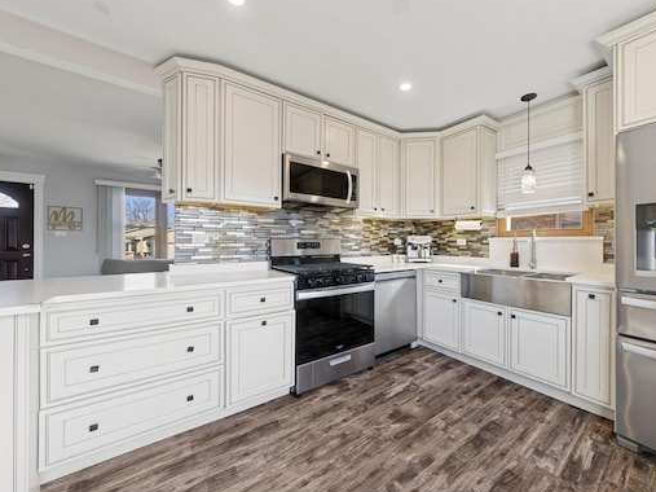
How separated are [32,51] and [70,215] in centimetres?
451

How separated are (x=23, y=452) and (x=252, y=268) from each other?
168 centimetres

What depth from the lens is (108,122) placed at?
151 inches

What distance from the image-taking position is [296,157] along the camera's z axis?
9.00 ft

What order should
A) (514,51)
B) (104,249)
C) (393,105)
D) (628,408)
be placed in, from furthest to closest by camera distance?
(104,249), (393,105), (514,51), (628,408)

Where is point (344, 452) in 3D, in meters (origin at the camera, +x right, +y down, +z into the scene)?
(0.11, 1.16, 1.72)

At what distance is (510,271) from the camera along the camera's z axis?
2.78 metres

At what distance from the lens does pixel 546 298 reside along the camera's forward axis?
2.12 metres

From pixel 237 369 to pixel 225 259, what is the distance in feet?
3.23

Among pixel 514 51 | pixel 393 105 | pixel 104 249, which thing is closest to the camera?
pixel 514 51

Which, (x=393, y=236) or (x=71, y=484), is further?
(x=393, y=236)

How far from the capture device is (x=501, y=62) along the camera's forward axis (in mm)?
2139

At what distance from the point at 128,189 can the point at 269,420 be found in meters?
6.07

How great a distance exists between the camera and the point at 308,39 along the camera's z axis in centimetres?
205

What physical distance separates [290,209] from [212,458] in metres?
2.04

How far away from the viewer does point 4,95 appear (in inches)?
126

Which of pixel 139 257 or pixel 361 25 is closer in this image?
pixel 361 25

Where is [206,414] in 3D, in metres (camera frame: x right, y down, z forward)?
(-0.75, 1.08, 2.05)

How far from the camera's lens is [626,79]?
1625 mm

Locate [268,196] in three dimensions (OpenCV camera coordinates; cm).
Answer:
(-47, -42, 265)

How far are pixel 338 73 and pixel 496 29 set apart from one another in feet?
3.76

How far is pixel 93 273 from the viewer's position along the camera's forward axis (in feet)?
19.9

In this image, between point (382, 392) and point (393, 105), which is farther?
point (393, 105)
